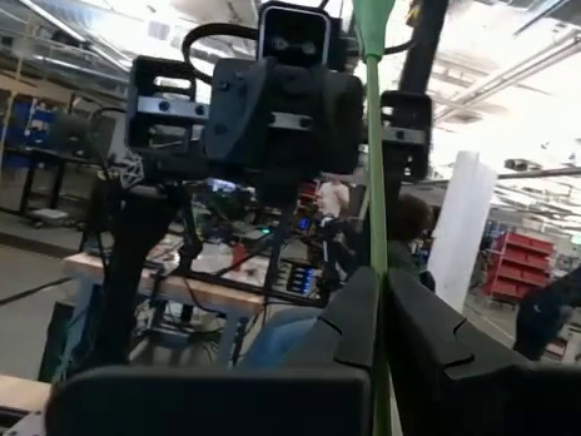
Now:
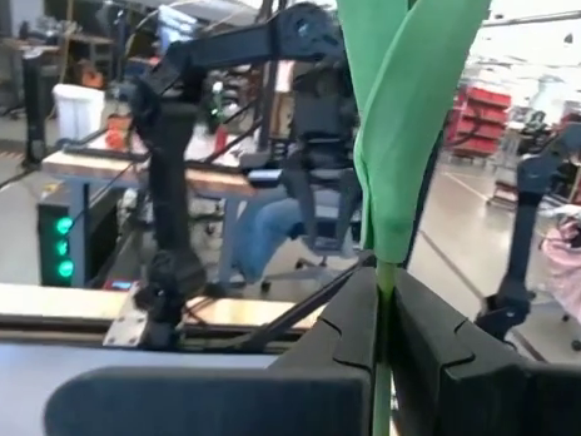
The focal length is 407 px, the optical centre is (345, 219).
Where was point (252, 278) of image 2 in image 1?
hidden
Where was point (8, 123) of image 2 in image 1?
[72, 233]
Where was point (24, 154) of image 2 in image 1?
hidden
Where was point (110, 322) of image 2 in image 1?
[21, 416]
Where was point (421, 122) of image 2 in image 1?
moved
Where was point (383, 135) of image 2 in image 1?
moved
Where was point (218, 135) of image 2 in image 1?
[235, 254]
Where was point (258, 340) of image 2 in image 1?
out of view
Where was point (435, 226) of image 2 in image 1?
hidden
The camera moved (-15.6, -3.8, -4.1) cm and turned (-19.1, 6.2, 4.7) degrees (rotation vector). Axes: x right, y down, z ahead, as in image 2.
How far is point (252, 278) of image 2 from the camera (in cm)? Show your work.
Same point in image 1: hidden, so can't triangulate
Depth ≈ 226.4 cm
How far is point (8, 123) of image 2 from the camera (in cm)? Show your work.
Same point in image 1: (72, 233)
Lens distortion: too large to triangulate
Depth ≈ 454.9 cm
